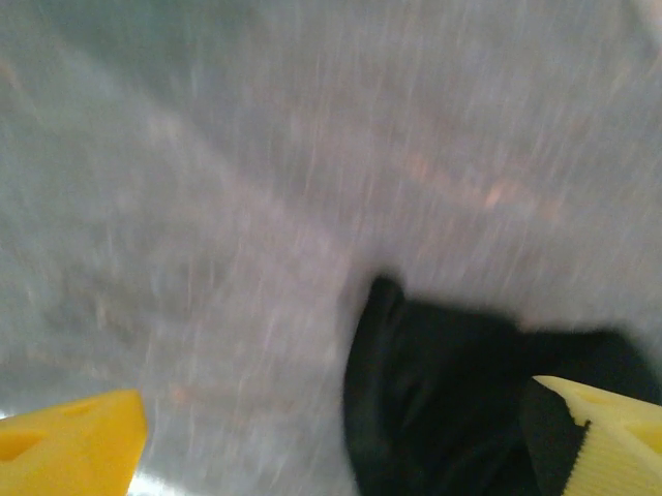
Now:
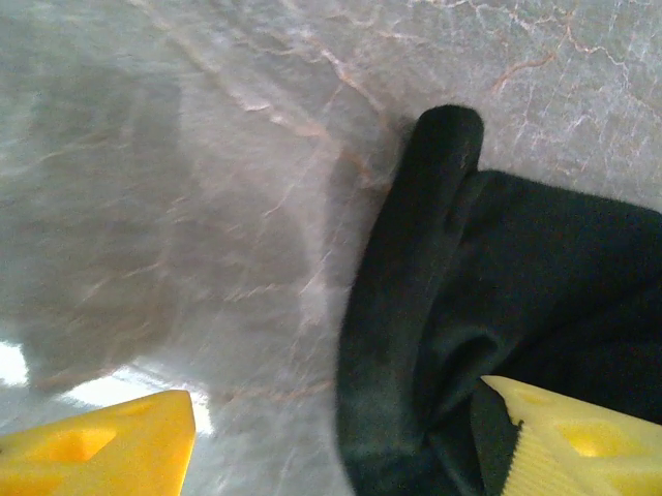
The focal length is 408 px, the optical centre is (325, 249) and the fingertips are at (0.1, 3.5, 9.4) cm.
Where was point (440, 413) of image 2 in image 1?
[403, 426]
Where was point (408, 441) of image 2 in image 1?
[384, 440]
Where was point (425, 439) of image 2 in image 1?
[396, 441]
